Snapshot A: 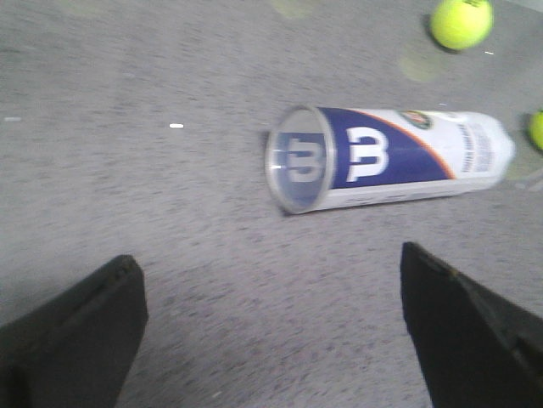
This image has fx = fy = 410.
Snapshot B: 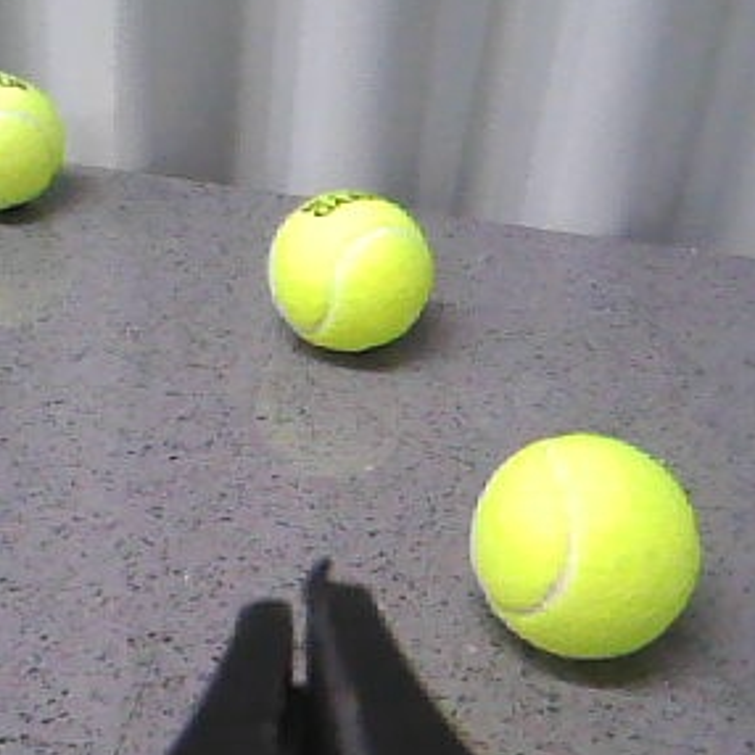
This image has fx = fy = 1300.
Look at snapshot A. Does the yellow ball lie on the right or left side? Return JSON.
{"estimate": "right"}
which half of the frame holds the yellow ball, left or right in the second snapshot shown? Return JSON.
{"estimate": "right"}
